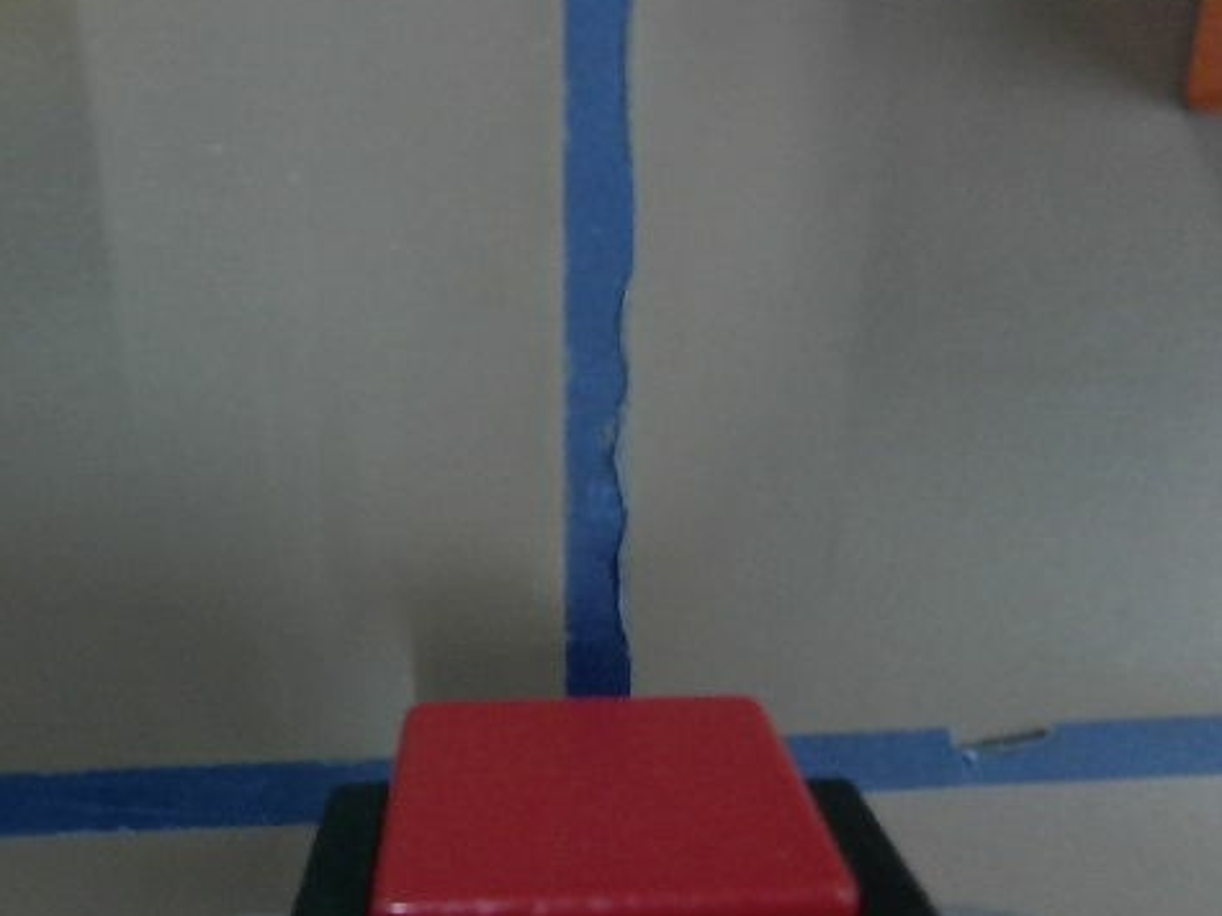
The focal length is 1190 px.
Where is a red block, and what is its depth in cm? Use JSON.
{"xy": [605, 865], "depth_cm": 12.7}
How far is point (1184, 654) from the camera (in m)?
0.184
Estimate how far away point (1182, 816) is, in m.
0.189
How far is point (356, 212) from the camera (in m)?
0.165
